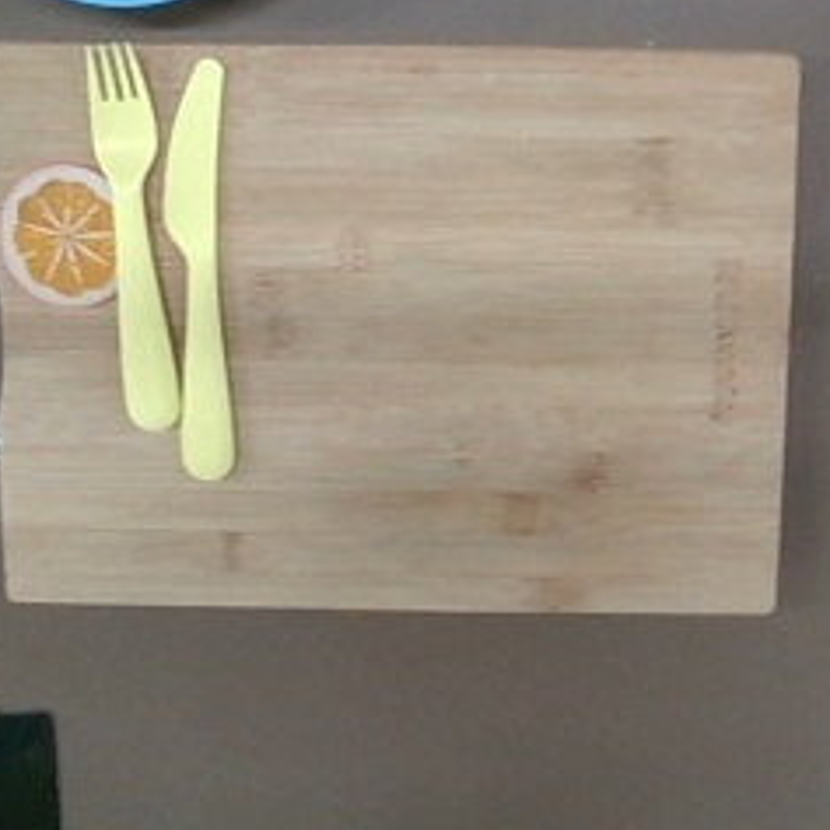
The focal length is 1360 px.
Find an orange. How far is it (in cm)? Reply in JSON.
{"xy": [57, 222], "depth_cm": 55.0}
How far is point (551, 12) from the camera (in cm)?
55.4
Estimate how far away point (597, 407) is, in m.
0.56
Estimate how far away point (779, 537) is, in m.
0.57
